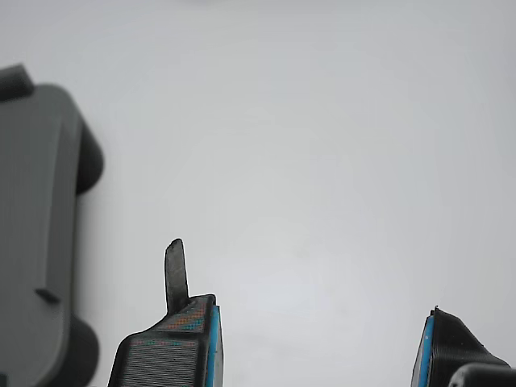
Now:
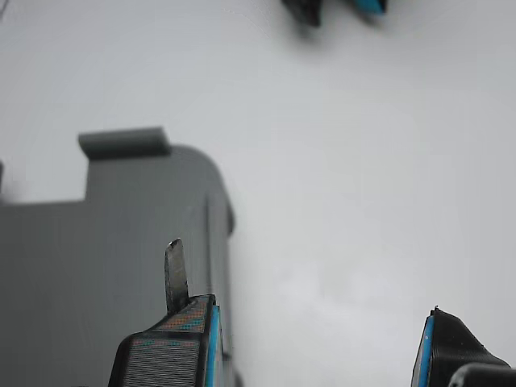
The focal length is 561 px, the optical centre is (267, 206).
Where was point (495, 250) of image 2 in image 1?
[410, 170]
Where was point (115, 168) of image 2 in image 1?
out of view
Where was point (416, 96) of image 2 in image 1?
[316, 17]
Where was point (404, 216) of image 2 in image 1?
[296, 136]
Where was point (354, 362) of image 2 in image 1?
[237, 300]
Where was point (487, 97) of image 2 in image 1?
[399, 14]
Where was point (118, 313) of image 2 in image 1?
out of view
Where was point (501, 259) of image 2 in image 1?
[418, 180]
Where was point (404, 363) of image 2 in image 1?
[298, 301]
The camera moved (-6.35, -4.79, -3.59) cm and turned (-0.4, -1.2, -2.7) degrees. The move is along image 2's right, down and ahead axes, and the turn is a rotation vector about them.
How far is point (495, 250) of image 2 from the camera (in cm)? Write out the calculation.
Same point in image 1: (410, 170)
Lens distortion: too large to triangulate
Depth by eye ≈ 34.0 cm
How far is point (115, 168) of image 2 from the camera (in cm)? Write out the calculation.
Same point in image 1: out of view, so can't triangulate
Depth by eye ≈ 32.2 cm
